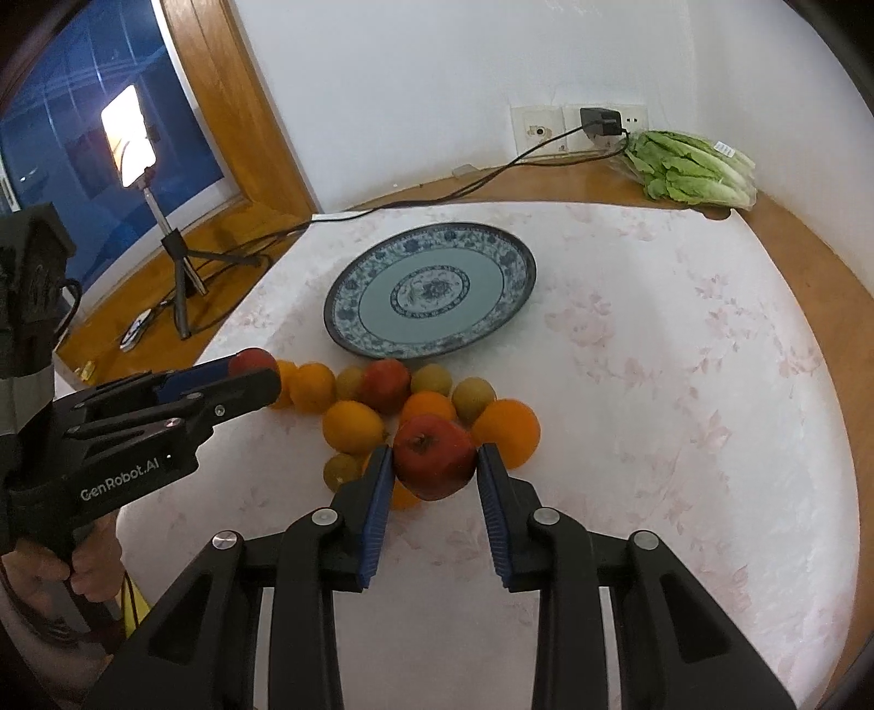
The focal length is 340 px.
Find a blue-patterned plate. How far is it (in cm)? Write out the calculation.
Location: (432, 289)
Edge pixels: (325, 325), (533, 256)
Size in pixels = sqrt((533 - 325)^2 + (325 - 256)^2) = 219 px
Physical size ≈ 17.4 cm
Depth = focal length * physical size / size in pixels = 340 * 17.4 / 219 = 27.0 cm
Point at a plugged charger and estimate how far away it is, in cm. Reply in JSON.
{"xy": [605, 122], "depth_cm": 34.2}
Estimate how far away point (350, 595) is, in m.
0.14
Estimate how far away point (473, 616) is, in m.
0.13
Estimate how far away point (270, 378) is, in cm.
14.9
